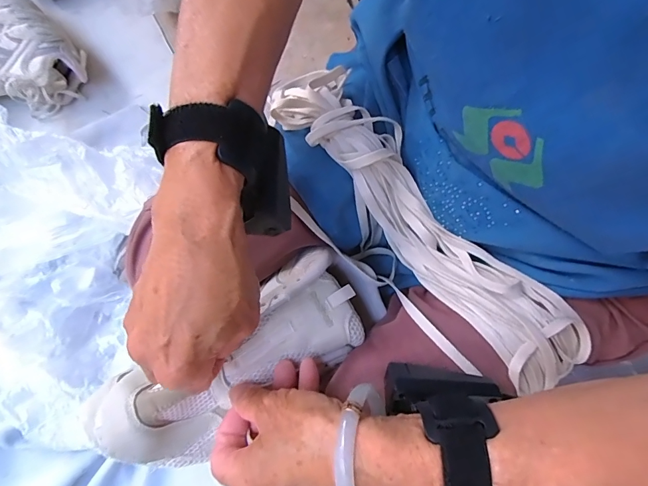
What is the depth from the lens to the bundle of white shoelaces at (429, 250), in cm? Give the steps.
Opposite edges: (277, 88), (557, 383)
True size across the view: about 32.8 cm
Size in pixels = sqrt((557 - 277)^2 + (383 - 88)^2) = 407 px
Focal length: about 390 px
Distance from the camera = focal length * true size / size in pixels = 390 * 32.8 / 407 = 31.4 cm
